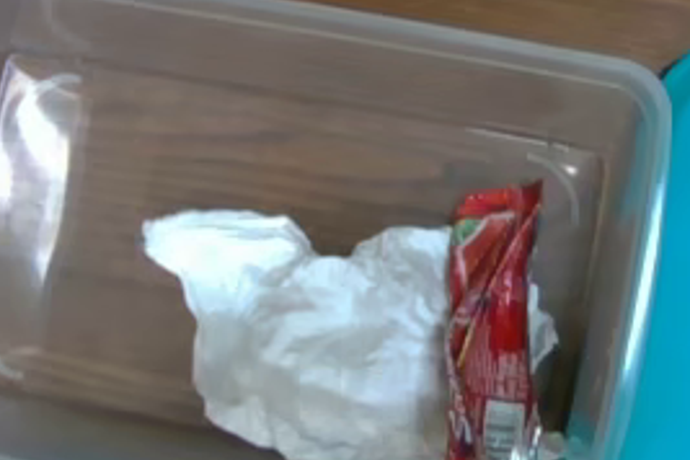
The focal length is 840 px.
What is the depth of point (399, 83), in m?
0.35
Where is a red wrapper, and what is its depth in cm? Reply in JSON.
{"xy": [492, 244], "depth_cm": 35.4}
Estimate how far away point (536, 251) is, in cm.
38.0
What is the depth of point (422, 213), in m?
0.39
